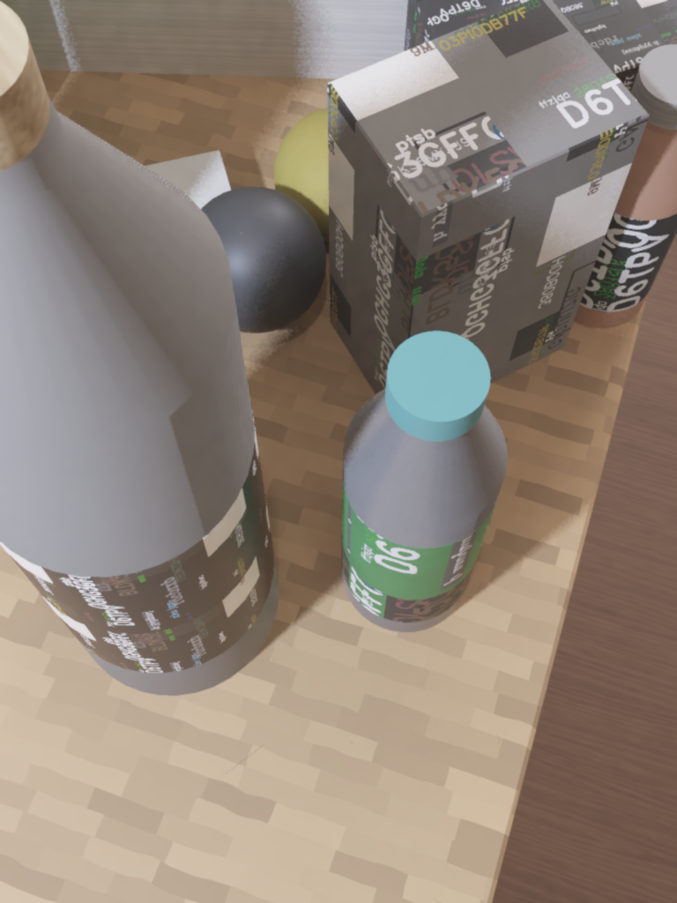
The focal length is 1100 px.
Prompt: The bottle at pixel (420, 484) is it farther from camera than the ball at pixel (269, 255)?
A: No B: Yes
Response: A

Prompt: camera distance: pixel (432, 101) less than pixel (147, 219)?
A: No B: Yes
Response: A

Prompt: Is the box at pixel (474, 188) set back farther from the camera than pixel (162, 149)?
A: Yes B: No
Response: B

Prompt: Tell me the distance between the camera and pixel (412, 587).
A: 66.1 cm B: 41.0 cm
Response: B

Prompt: Which has the lower depth value, pixel (353, 438) or pixel (571, 221)?
A: pixel (571, 221) B: pixel (353, 438)
Response: B

